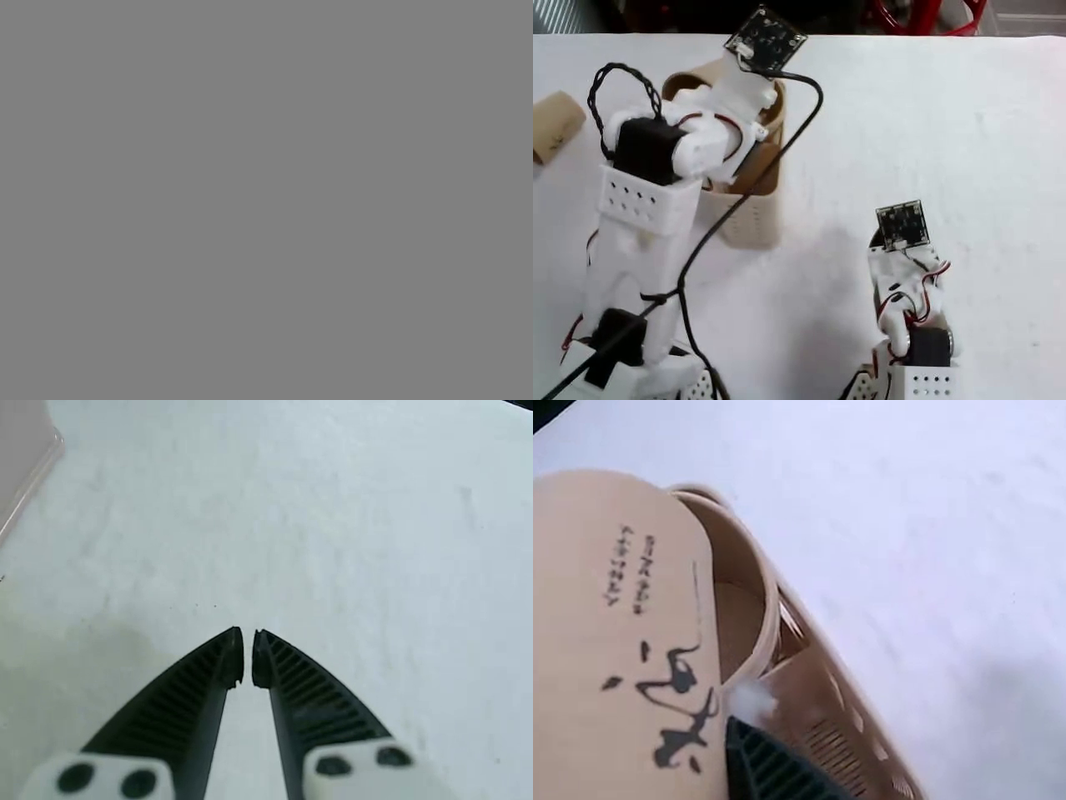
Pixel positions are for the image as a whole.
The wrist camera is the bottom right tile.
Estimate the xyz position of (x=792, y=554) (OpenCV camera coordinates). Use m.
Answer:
(-0.004, -0.027, 0.327)

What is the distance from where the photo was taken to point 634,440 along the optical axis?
1.138ft

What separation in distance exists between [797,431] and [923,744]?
196 millimetres

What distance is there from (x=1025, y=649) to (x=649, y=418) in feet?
0.85

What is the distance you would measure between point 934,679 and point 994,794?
0.07 m

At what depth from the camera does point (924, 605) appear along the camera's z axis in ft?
1.04

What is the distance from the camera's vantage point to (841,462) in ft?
1.10

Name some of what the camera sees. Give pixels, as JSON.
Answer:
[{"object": "basket", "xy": [856, 745]}, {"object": "paper cup", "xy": [547, 660]}]

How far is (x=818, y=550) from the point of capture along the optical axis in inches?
12.85

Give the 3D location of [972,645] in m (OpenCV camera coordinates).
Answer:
(0.094, 0.026, 0.313)

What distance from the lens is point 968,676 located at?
31.0 cm

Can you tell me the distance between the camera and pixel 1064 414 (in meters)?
0.34

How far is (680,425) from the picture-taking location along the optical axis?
13.64 inches

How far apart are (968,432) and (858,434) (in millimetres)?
62

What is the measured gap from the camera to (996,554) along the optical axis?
1.056ft
